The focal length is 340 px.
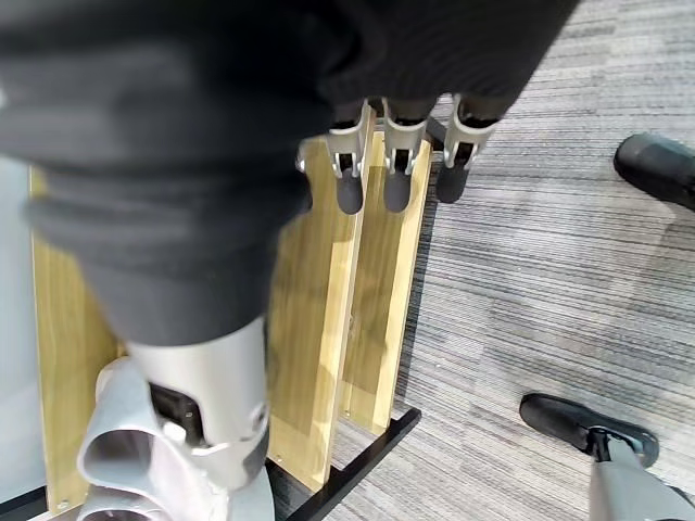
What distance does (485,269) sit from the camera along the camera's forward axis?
616mm

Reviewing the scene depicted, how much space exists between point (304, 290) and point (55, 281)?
28.1 centimetres

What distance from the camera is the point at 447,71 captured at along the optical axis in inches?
2.42

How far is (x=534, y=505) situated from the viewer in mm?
594

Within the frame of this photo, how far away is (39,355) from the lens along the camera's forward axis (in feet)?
1.190

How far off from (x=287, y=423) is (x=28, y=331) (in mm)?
342

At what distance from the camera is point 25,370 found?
377 mm

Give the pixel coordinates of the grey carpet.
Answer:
(544, 250)

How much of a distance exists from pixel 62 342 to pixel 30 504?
21.5cm

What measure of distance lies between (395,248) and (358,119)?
496 mm

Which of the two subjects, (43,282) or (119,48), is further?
(43,282)

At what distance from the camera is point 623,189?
49.5 centimetres

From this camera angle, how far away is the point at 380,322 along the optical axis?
2.064 ft

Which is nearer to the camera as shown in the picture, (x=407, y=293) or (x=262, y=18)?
(x=262, y=18)

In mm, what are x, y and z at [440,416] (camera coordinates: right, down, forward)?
(214, 275, 686)

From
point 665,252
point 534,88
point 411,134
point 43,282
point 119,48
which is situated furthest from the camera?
point 534,88

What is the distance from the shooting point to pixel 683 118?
1.472ft

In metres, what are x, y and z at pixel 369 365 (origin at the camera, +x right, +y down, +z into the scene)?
(0.070, 0.164, 0.647)
